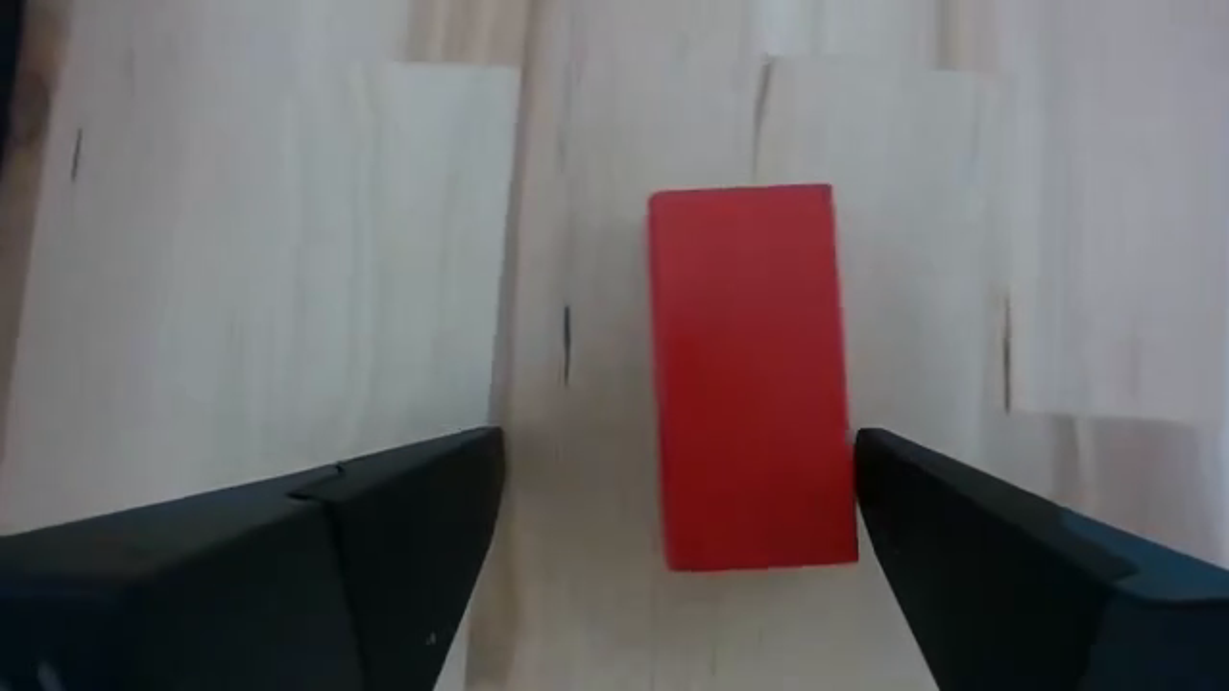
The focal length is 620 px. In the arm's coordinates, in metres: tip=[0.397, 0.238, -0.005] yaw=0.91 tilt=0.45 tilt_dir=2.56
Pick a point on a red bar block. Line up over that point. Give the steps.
Red bar block: pixel (749, 375)
Where the gripper would land: (678, 460)
Offset right in the image ≈ 0.010 m
Offset up in the image ≈ 0.014 m
Image right, in the arm's axes = (cos(yaw), sin(yaw)) = (cos(0.91), sin(0.91)) = (0.614, 0.790)
Image up, in the arm's axes = (-sin(yaw), cos(yaw)) = (-0.790, 0.614)
Move = offset right * image right + offset up * image up = 0.010 * (0.614, 0.790) + 0.014 * (-0.790, 0.614) = (-0.005, 0.016) m
New position = tip + move = (0.397, 0.238) + (-0.005, 0.016) = (0.392, 0.254) m
Distance to move = sqrt((-0.005)^2 + 0.016^2) = 0.017 m
Lined up to begin with (within 0.02 m)? 0.017 < 0.02, so yes
